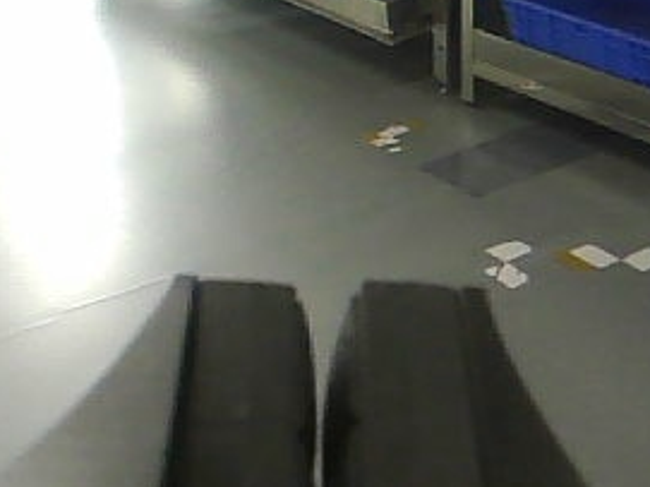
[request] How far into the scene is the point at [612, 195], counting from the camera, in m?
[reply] 2.07
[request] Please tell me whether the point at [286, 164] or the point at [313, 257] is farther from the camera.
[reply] point at [286, 164]
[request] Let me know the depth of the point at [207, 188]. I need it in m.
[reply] 2.15
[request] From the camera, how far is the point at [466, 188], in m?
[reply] 2.11
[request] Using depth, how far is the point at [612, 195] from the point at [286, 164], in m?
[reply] 0.59
